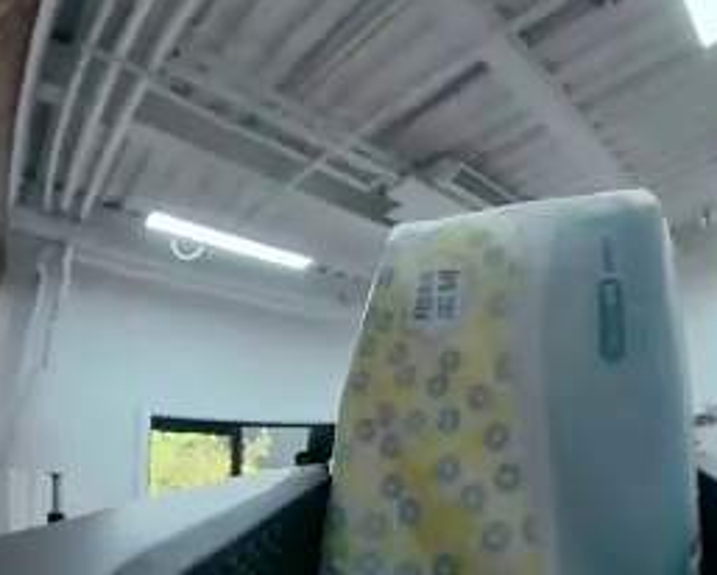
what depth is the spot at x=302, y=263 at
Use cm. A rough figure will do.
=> 328cm
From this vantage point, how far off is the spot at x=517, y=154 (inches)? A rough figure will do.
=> 107in
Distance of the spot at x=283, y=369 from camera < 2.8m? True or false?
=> false
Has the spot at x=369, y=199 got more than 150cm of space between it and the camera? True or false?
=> true
